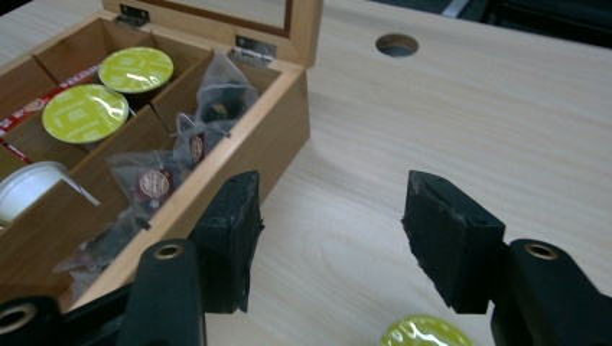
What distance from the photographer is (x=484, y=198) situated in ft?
0.794

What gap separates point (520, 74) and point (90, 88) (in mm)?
398

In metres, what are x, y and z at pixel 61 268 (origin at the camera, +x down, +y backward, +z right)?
(0.060, -0.194, -0.152)

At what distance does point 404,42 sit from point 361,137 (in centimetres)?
16.7

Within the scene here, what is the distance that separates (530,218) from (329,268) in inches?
6.03

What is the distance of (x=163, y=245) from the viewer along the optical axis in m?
0.068

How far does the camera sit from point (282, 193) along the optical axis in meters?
0.255

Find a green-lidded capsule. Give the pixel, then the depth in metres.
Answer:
(422, 332), 0.161 metres

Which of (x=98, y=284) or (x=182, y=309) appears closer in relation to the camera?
(x=182, y=309)

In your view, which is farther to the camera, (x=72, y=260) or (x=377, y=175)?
(x=377, y=175)

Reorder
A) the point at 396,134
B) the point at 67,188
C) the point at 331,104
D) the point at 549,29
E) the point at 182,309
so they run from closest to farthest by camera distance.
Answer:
the point at 182,309 → the point at 67,188 → the point at 396,134 → the point at 331,104 → the point at 549,29

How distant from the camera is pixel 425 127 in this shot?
28.9cm

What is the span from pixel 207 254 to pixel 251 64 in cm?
19.7

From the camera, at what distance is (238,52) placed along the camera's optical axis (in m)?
0.247

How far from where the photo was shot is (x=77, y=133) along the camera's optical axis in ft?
0.696

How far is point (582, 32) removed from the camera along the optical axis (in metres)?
0.771

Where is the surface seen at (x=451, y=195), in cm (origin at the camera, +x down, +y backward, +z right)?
(0.6, -8.2, 3.8)

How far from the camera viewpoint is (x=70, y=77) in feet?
0.952
